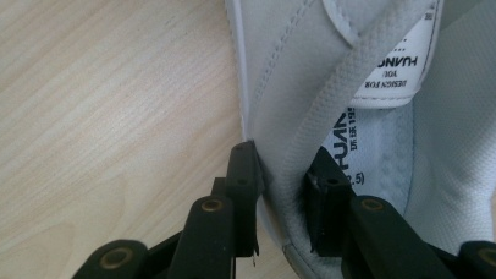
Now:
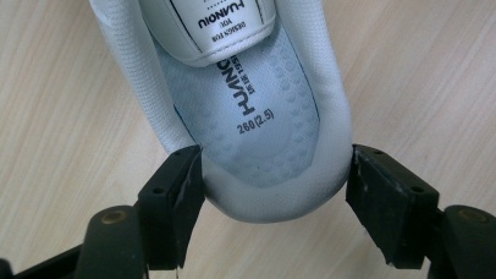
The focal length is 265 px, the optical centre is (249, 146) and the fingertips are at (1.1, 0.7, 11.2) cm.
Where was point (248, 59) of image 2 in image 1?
[365, 112]
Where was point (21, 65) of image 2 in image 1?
out of view
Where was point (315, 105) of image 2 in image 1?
[410, 189]
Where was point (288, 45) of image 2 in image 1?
[410, 116]
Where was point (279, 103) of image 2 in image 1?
[374, 170]
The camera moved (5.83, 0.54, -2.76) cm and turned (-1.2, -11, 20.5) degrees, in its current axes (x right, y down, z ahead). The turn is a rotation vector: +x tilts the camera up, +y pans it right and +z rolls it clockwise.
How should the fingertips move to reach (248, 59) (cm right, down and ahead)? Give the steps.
Same point in image 1: (365, 112)
Lens distortion: small
Without the rotation = (365, 112) rotated by (1.2, 11, -20.5) degrees = (408, 50)
Parallax in x = 408 − 248 = 160 px
Pixels from centre = 408 − 249 = 159 px
Depth = (focal length × move right − pixels from centre × move ahead) / parallax = (265 × 5.83 − 159 × (-2.76)) / 160 = (1544.95 − (-438.84)) / 160 = 1983.79 / 160 = 12.4 cm
Right of the camera = (x − centre x) × depth / focal length = (248 − 249) × 12.4 / 265 = 0.0 cm
Down from the camera = (y − centre y) × depth / focal length = (59 − 146) × 12.4 / 265 = -4.1 cm
From the fingertips = (right, down, depth) − fingertips = (0.0, -4.1, 12.4) − (1.1, 0.7, 11.2) = (-1.1, -4.8, 1.2) cm
Between the fingers? no
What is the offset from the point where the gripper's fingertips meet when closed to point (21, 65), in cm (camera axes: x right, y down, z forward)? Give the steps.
Same point in image 1: out of view, so can't triangulate
Estimated depth ≈ 18.4 cm
Right of the camera ≈ -16.0 cm
Down from the camera ≈ -5.7 cm
From the fingertips = (right, down, depth) − fingertips = (-16.0, -5.7, 18.4) − (1.1, 0.7, 11.2) = (-17.1, -6.4, 7.2) cm
Between the fingers? no
